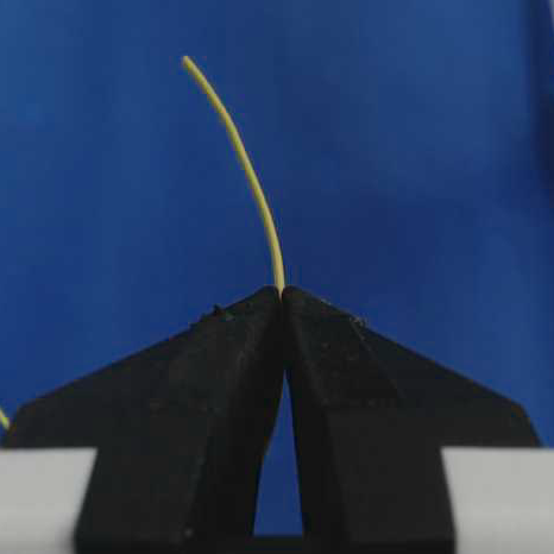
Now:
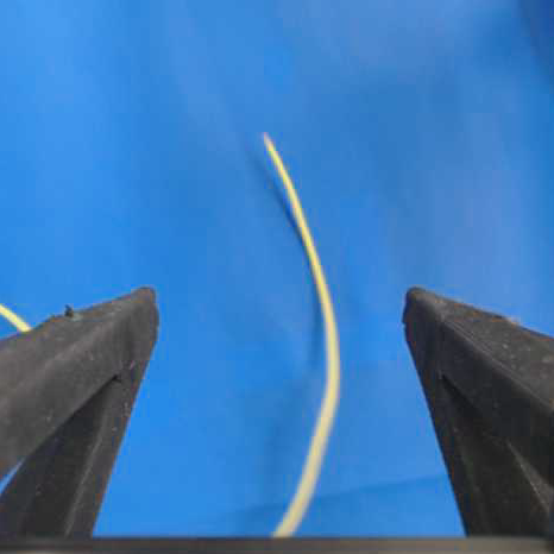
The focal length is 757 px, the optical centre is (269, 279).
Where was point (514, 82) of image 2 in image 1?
[536, 212]
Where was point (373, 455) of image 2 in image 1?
hidden
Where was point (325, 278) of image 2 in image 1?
hidden
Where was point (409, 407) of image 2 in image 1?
hidden
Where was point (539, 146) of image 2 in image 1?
out of view
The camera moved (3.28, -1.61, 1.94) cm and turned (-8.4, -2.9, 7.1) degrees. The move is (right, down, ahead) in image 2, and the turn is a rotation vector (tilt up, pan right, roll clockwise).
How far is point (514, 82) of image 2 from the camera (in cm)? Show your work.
In image 1: (536, 212)
Lens distortion: small
Without the rotation = (536, 212) rotated by (8.4, 2.9, -7.1) degrees = (570, 59)
Disparity in x = 570 − 514 = 56 px
Pixels from centre = 570 − 269 = 301 px
Depth = (focal length × move right − pixels from centre × move ahead) / disparity = (757 × 3.28 − 301 × 1.94) / 56 = (2482.96 − 583.94) / 56 = 1899.02 / 56 = 33.9 cm
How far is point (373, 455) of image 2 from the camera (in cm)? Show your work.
In image 1: hidden, so can't triangulate
Depth ≈ 29.6 cm
